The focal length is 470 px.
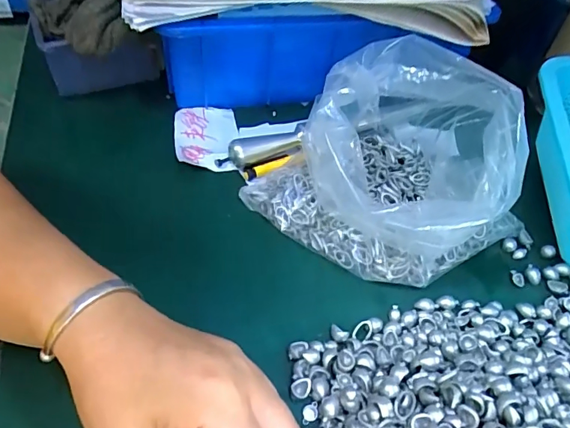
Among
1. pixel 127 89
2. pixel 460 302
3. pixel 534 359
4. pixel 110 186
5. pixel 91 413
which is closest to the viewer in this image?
pixel 91 413

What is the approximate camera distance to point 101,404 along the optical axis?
200 millimetres

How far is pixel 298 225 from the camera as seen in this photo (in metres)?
0.327

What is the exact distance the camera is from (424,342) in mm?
274

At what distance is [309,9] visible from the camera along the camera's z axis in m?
0.361

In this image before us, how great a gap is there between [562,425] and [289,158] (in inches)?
9.39

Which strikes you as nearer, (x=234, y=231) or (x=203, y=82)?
(x=234, y=231)

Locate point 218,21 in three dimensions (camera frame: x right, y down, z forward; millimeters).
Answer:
(-49, -144, 349)

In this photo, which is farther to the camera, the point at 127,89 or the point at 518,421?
the point at 127,89

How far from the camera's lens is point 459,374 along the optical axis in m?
0.245

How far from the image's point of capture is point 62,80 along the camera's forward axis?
1.350 feet

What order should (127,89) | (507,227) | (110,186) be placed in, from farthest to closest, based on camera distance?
(127,89) > (110,186) > (507,227)

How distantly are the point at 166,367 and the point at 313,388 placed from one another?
0.094 meters

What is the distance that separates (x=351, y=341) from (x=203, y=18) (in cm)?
24.9

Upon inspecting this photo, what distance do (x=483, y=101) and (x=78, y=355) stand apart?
10.84 inches

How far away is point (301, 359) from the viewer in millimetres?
269

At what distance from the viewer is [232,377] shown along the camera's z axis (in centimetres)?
20.6

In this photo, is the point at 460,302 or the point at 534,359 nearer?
the point at 534,359

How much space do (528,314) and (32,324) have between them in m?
0.289

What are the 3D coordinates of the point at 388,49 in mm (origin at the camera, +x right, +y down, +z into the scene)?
(72, -115, 326)

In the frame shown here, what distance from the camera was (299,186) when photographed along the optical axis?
33.8cm

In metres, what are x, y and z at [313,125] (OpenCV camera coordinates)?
(0.017, -0.053, 0.282)

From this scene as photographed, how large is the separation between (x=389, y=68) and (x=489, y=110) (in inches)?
3.16
